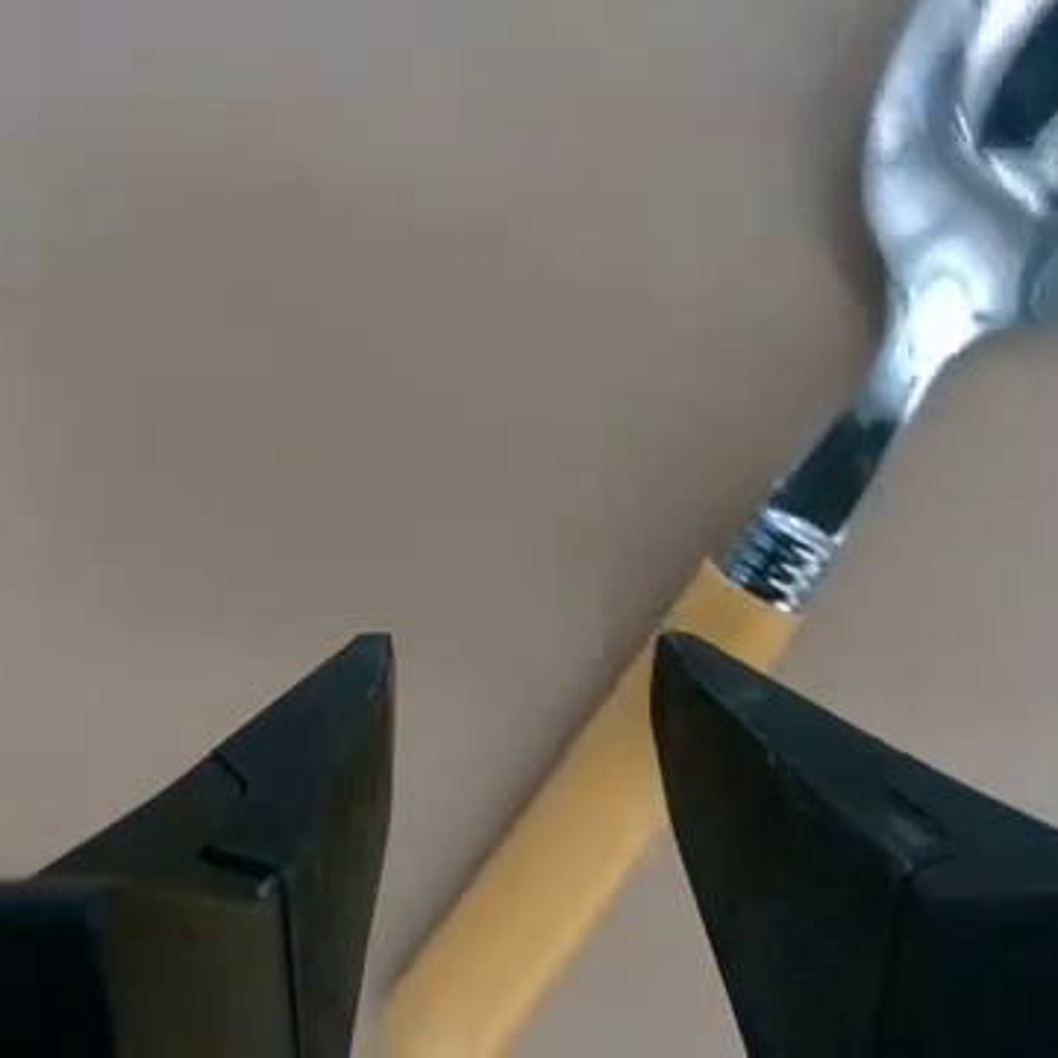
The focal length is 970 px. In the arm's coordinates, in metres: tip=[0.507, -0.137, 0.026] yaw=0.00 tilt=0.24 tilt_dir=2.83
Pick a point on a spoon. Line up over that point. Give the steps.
Spoon: at (991, 204)
Spot straight below the gripper: (579, 598)
Offset right in the picture ~ 0.047 m
Offset up in the picture ~ 0.053 m
Picture right, in the arm's axes = (cos(yaw), sin(yaw)) = (cos(0.00), sin(0.00)) = (1.000, 0.000)
Picture up, in the arm's axes = (-sin(yaw), cos(yaw)) = (0.000, 1.000)
Move = offset right * picture right + offset up * picture up = 0.047 * (1.000, 0.000) + 0.053 * (0.000, 1.000) = (0.047, 0.053) m
New position = tip + move = (0.507, -0.137) + (0.047, 0.053) = (0.554, -0.084) m
Length of the move = sqrt(0.047**2 + 0.053**2) = 0.071 m
Lined up already (within 0.02 m)? 0.071 >= 0.02, so no
